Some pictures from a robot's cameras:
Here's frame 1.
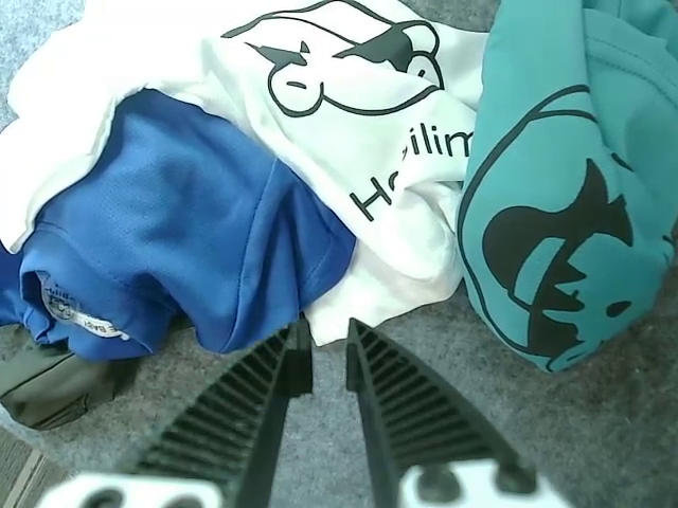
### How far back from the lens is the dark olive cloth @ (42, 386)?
10.0 in

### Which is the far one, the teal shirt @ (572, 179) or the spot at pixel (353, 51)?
The spot at pixel (353, 51)

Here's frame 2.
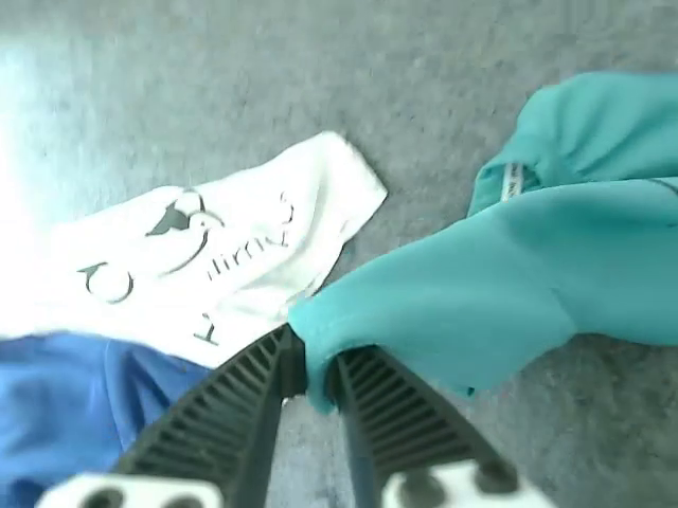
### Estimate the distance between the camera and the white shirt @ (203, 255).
11.5 in

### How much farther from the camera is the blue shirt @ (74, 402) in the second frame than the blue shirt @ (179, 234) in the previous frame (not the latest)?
1.8 in

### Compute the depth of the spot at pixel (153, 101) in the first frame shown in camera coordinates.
8.1 in

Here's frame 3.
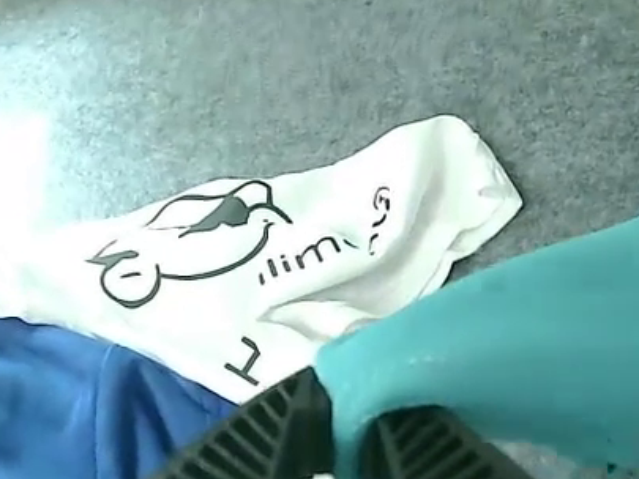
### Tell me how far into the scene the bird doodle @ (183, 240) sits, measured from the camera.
13.3 in

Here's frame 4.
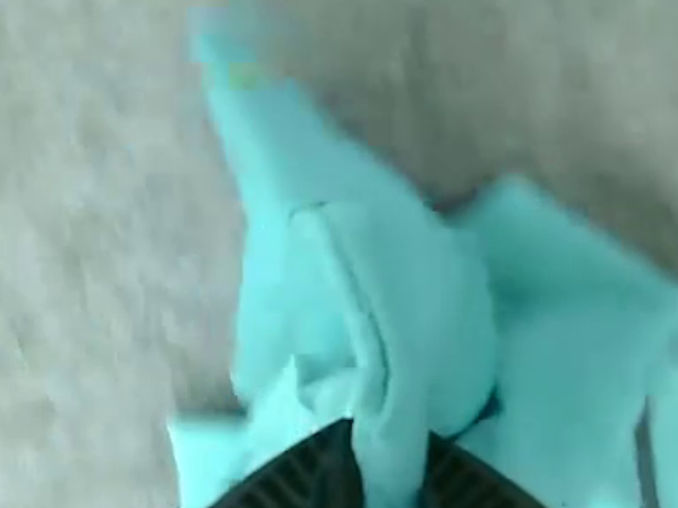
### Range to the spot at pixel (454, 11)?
8.6 in

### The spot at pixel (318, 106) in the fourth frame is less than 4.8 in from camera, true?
No

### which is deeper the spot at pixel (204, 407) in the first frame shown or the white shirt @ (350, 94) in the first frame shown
The white shirt @ (350, 94) in the first frame shown

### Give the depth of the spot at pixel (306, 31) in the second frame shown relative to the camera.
13.8 in

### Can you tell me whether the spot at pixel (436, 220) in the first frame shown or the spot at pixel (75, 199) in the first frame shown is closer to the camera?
The spot at pixel (75, 199) in the first frame shown

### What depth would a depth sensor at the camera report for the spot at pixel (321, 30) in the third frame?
16.9 in

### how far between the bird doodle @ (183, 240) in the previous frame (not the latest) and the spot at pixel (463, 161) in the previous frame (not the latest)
5.3 in

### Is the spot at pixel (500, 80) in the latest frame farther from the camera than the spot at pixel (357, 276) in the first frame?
No

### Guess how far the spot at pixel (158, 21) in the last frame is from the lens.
9.2 in

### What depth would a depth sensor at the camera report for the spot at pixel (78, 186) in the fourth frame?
9.5 in

